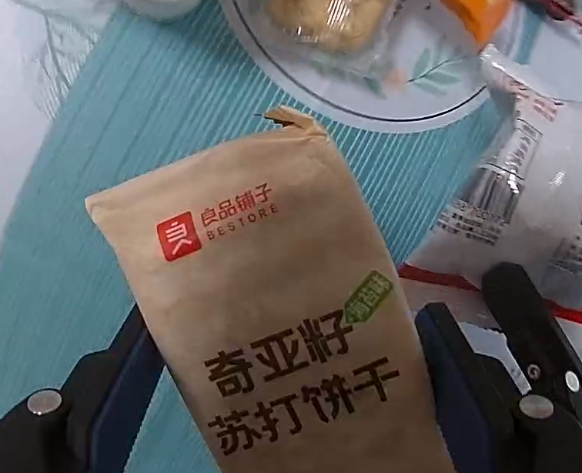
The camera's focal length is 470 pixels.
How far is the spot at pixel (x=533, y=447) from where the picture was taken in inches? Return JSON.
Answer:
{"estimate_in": 2.8}
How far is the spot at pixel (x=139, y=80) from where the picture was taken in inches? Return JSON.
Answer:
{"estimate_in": 8.7}
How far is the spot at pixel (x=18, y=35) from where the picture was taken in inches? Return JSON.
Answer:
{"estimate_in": 7.9}
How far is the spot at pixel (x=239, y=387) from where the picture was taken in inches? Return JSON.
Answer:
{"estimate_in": 4.1}
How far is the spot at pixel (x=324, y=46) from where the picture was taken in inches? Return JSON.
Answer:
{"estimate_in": 9.2}
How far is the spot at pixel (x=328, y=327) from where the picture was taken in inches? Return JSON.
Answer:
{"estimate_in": 4.0}
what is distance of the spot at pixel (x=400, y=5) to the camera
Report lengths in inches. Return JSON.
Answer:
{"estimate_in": 9.6}
